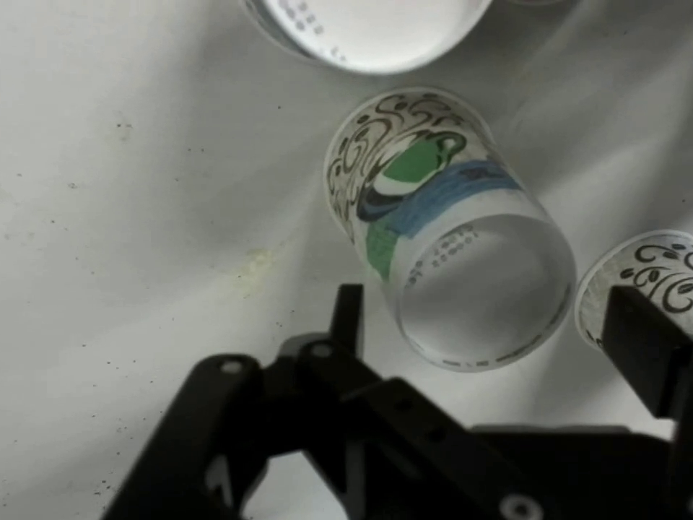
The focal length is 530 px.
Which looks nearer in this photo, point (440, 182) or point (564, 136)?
point (440, 182)

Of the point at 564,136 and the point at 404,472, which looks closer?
the point at 404,472

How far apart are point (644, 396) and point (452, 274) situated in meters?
0.062

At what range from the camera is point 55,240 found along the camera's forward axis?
0.256 m

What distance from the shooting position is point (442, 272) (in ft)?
0.531

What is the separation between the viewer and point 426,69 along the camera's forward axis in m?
0.238

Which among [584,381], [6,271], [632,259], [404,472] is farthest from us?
[584,381]

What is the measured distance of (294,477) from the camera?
34.9cm

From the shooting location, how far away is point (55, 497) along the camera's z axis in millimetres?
330

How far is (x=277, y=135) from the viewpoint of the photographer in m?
0.244

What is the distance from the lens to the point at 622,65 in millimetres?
247

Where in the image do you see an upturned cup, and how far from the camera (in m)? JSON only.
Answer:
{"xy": [439, 180], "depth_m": 0.171}

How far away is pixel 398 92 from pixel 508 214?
0.359ft

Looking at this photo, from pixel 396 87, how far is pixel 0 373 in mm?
246

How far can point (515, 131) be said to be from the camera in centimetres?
25.6

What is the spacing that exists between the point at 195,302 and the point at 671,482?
243mm

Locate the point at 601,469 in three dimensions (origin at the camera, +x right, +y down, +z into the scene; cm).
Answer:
(4.2, 3.4, 8.4)

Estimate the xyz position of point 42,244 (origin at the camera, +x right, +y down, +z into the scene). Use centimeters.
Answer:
(-14.0, -0.7, 25.6)
